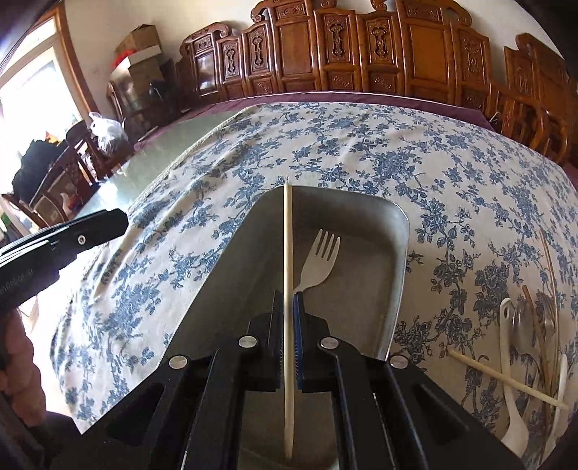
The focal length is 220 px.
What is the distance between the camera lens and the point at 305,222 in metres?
0.209

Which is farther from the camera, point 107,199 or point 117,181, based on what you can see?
point 117,181

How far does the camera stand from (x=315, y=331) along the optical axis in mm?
83

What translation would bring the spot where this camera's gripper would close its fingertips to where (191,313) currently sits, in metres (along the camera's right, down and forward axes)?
(-0.064, 0.009, 0.003)

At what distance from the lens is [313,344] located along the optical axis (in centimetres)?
7.5

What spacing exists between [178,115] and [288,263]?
1.780 metres

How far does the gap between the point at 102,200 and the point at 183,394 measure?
64.4cm

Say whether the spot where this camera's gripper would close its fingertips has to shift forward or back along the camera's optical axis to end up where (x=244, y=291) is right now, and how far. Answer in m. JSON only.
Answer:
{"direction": "forward", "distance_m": 0.056}

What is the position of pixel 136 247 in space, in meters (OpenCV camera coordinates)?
(-0.218, 0.005, 0.268)

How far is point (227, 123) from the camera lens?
0.501 meters

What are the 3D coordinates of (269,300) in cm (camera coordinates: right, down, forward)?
(-1.5, 4.8, 18.6)

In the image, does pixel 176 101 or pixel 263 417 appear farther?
pixel 176 101

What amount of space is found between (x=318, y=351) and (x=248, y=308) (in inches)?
4.81

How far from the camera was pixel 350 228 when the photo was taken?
192 mm

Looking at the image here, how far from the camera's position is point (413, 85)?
74.0 centimetres

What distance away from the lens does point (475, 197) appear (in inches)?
8.12

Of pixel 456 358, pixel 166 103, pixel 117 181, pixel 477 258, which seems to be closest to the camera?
pixel 456 358

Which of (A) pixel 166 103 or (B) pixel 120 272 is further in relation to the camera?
(A) pixel 166 103

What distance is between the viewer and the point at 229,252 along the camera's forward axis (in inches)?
6.31

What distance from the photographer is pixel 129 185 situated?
0.439 meters

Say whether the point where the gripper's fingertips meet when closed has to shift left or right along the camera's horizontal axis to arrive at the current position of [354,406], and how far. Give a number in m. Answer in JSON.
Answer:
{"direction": "right", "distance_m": 0.016}

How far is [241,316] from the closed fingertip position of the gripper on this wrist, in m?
0.068

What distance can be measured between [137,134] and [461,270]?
181.3 cm

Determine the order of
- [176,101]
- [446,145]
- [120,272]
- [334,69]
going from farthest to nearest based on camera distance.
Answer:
[176,101] > [334,69] > [446,145] > [120,272]

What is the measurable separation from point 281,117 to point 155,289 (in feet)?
1.434

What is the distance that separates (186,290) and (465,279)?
10.65 inches

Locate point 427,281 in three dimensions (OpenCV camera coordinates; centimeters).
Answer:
(12.0, 3.2, 16.3)
